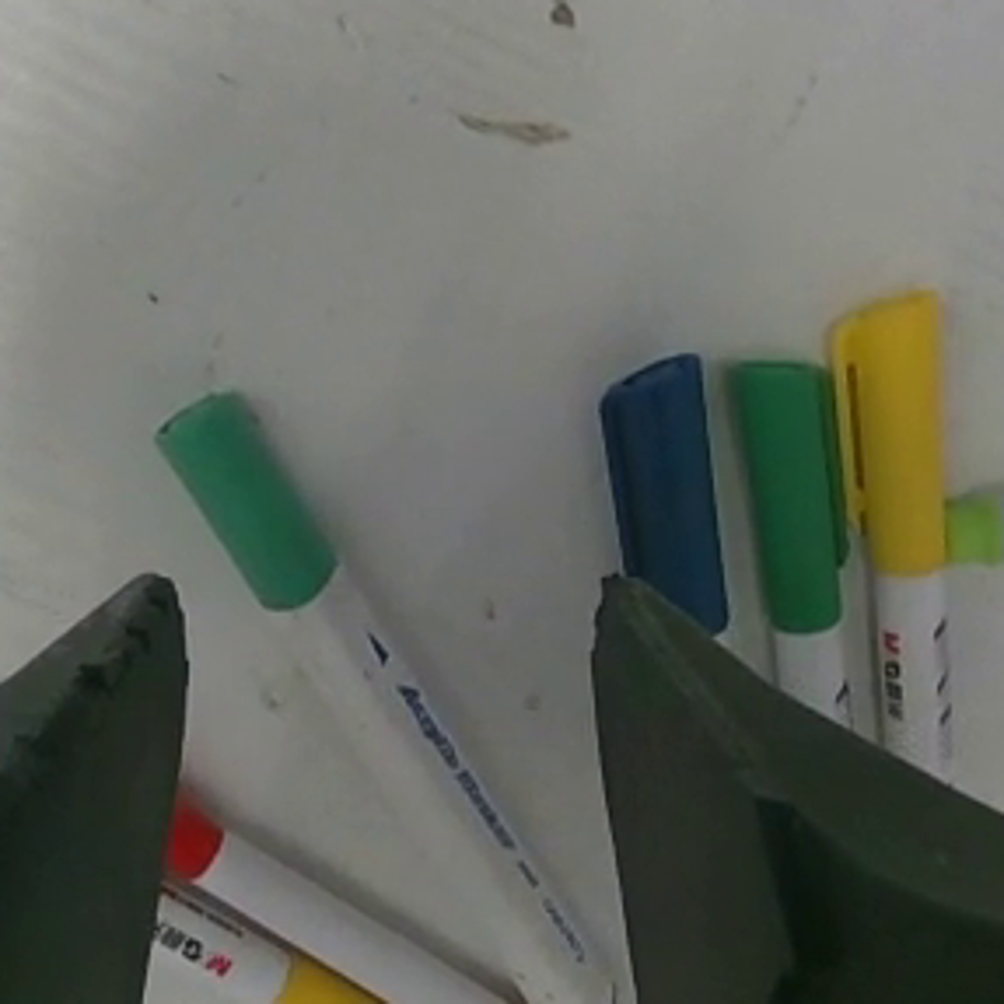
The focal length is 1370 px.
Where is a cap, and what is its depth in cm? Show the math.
Location: (659, 404)
Opposite edges: (613, 502), (710, 492)
Apparent size = sqrt((710 - 613)^2 + (502 - 492)^2) = 98 px
Actual size ≈ 1.4 cm
Depth = focal length * actual size / apparent size = 1370 * 1.4 / 98 = 19.6 cm
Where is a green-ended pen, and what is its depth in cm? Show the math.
Location: (225, 456)
Opposite edges: (364, 751), (438, 703)
Apparent size = sqrt((438 - 364)^2 + (751 - 703)^2) = 88 px
Actual size ≈ 1.3 cm
Depth = focal length * actual size / apparent size = 1370 * 1.3 / 88 = 20.2 cm
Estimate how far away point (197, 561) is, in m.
0.197
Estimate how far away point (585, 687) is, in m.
0.210
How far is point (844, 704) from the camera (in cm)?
20.6
